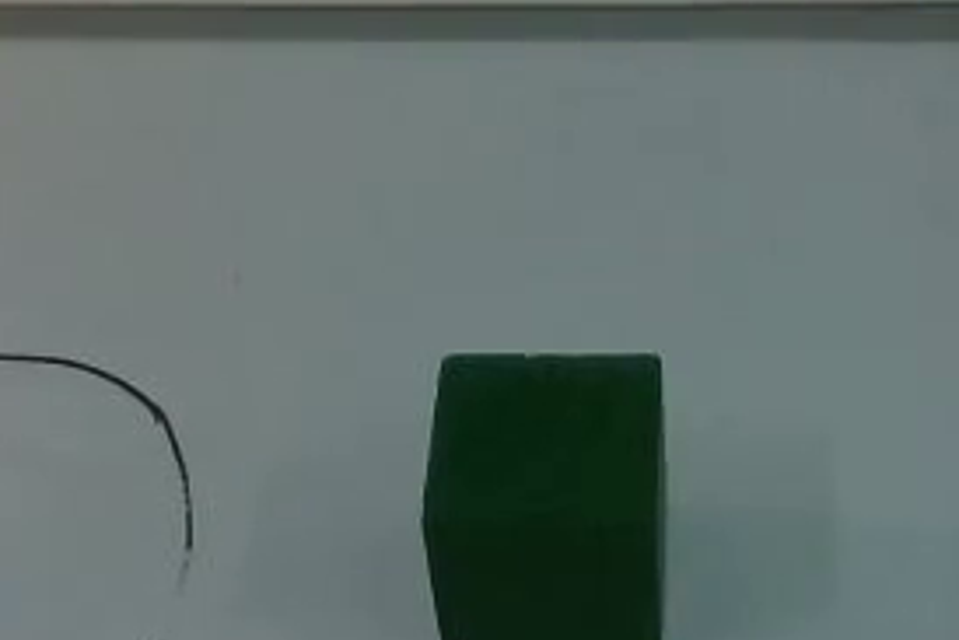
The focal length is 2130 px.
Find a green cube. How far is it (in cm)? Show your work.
Location: (547, 466)
Endpoints: (425, 508), (663, 508)
Apparent span = 663 - 425 = 238 px
Physical span ≈ 4.8 cm
Depth = focal length * physical span / apparent span = 2130 * 4.8 / 238 = 43.0 cm
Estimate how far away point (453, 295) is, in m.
0.548
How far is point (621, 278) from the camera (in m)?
0.548
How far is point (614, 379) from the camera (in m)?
0.450
